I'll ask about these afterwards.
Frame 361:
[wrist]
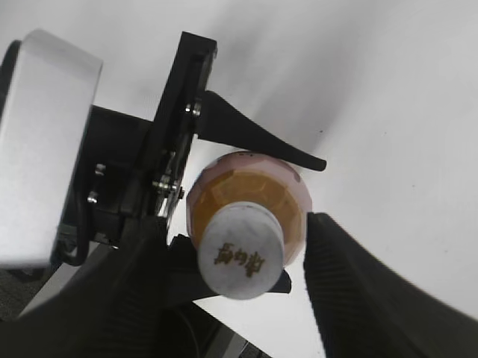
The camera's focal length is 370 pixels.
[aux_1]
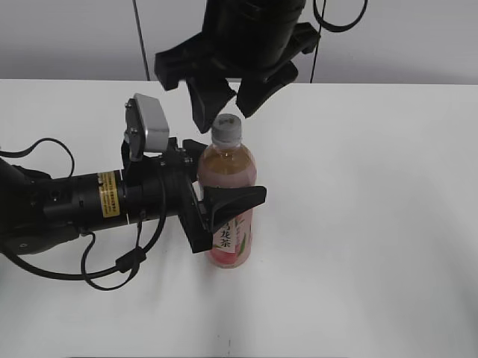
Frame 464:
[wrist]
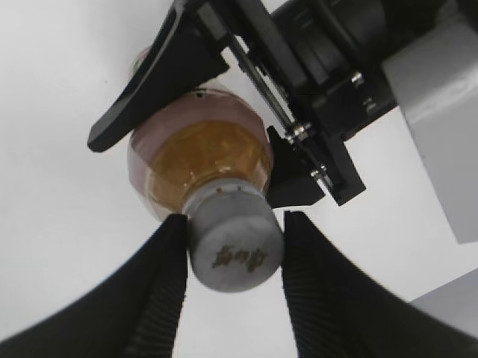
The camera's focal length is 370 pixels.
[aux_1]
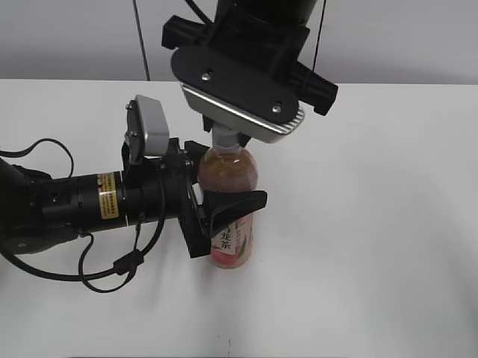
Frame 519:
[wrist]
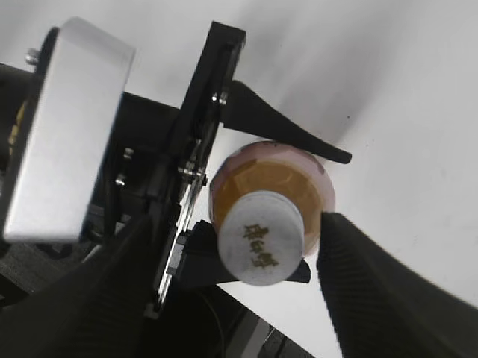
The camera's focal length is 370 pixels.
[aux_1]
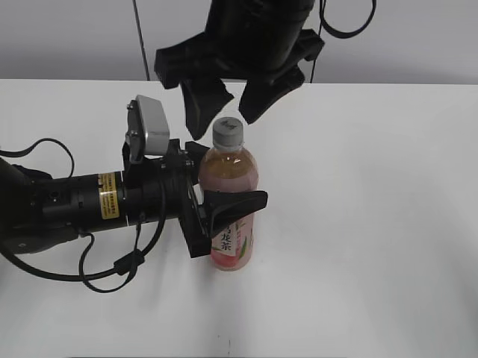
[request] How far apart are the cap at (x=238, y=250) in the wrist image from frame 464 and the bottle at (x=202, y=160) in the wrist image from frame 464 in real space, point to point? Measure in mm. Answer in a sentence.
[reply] The distance separating the cap at (x=238, y=250) in the wrist image from frame 464 and the bottle at (x=202, y=160) in the wrist image from frame 464 is roughly 39 millimeters.
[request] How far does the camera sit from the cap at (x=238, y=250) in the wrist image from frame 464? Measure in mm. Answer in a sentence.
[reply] The camera's distance to the cap at (x=238, y=250) in the wrist image from frame 464 comes out to 107 millimeters.
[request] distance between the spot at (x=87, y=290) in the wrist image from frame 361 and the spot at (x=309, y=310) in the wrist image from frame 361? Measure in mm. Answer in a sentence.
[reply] From the spot at (x=87, y=290) in the wrist image from frame 361 to the spot at (x=309, y=310) in the wrist image from frame 361 it is 307 millimeters.
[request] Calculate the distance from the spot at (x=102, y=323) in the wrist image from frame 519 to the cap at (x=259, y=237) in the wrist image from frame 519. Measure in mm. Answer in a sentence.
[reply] From the spot at (x=102, y=323) in the wrist image from frame 519 to the cap at (x=259, y=237) in the wrist image from frame 519 it is 58 millimeters.
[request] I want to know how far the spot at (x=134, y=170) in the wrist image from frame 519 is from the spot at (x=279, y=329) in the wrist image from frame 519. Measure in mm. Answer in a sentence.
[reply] Taking depth into account, the spot at (x=134, y=170) in the wrist image from frame 519 and the spot at (x=279, y=329) in the wrist image from frame 519 are 264 millimeters apart.
